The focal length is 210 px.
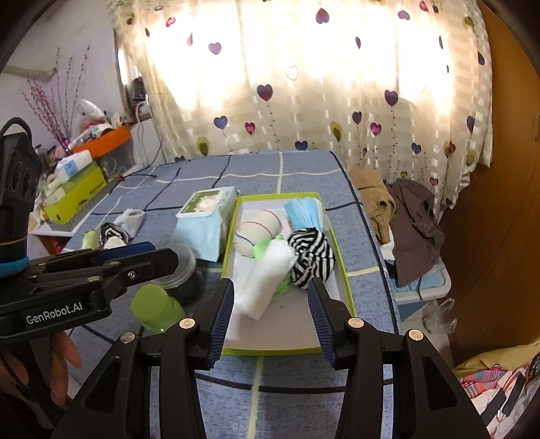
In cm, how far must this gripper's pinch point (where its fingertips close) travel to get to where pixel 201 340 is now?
6.5

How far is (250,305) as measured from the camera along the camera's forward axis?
0.24 m

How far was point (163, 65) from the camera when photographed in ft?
1.60

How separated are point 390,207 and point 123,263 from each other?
612 mm

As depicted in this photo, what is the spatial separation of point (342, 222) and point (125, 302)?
0.40m

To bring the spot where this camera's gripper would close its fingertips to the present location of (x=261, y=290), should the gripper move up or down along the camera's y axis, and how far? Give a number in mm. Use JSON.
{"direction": "down", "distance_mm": 37}

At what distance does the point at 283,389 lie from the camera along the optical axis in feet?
0.56

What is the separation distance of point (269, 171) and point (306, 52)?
42.4 centimetres

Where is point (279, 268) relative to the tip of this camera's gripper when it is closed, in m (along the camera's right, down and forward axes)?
(0.011, 0.012, 0.122)

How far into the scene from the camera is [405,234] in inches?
23.59

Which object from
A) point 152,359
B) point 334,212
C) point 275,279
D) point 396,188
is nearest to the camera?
point 152,359

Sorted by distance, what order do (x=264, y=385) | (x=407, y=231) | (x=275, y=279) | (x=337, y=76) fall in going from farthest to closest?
(x=407, y=231)
(x=337, y=76)
(x=275, y=279)
(x=264, y=385)

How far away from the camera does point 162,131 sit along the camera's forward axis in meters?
0.62

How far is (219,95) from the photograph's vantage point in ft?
1.91

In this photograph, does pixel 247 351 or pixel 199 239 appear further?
pixel 199 239

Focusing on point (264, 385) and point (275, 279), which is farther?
point (275, 279)

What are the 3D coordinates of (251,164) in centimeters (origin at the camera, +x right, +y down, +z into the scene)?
(-5.1, -18.9, 58.8)

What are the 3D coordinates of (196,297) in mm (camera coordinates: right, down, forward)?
(-103, 95, 269)

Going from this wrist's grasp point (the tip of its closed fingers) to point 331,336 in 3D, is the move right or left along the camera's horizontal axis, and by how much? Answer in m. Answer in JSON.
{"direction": "right", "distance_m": 0.024}

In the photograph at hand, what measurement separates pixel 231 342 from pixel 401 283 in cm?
59.4

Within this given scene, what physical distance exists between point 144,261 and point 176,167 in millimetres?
634

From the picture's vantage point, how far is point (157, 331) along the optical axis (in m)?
0.20

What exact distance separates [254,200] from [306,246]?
0.17m

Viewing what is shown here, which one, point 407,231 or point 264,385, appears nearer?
point 264,385

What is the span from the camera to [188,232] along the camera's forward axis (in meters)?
0.29

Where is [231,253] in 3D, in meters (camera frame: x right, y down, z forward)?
(-0.055, 0.035, 0.300)

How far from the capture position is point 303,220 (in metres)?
0.30
